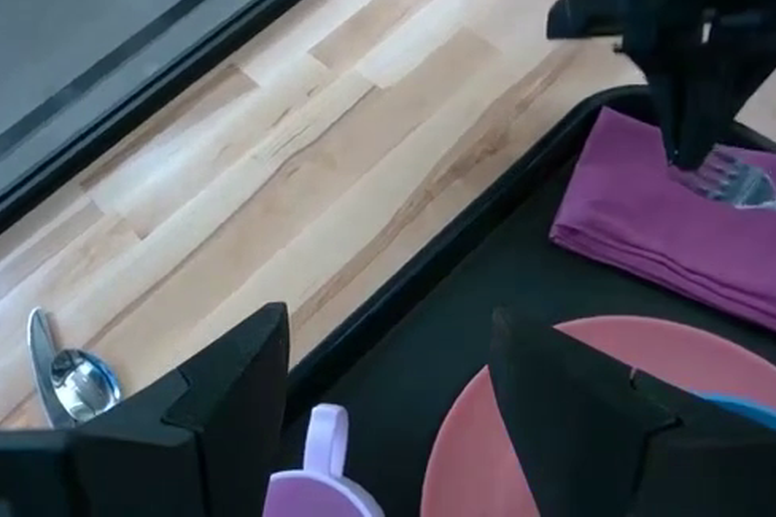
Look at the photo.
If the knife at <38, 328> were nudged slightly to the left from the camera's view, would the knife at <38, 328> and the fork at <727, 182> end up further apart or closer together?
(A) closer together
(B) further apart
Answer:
B
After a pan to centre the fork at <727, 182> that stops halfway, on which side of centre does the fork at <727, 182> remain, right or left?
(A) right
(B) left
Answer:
A
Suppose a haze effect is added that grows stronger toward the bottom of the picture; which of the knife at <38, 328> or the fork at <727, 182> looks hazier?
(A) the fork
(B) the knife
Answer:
B
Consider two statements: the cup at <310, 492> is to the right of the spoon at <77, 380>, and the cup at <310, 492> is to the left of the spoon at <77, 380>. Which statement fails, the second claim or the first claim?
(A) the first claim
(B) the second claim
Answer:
B
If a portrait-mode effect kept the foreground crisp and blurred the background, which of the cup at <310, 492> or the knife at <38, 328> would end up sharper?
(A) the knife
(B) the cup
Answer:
B
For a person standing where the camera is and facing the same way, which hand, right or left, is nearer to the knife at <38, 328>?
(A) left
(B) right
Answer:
A
